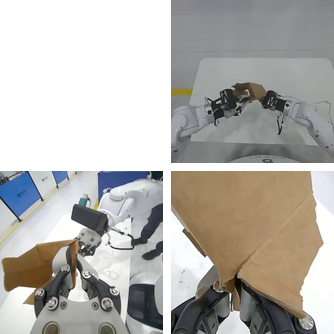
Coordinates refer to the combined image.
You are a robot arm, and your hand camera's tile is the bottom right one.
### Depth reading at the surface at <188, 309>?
2.7 inches.

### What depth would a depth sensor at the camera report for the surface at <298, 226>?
3.6 inches.

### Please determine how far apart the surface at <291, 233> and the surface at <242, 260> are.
1.3 inches.

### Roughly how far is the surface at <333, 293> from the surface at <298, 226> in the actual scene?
11.0 inches.

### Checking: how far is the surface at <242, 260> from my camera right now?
3.1 inches.

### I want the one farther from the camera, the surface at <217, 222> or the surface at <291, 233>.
The surface at <291, 233>.

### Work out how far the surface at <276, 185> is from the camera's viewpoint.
3.0 inches.

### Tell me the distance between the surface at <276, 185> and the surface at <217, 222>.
1.4 inches.

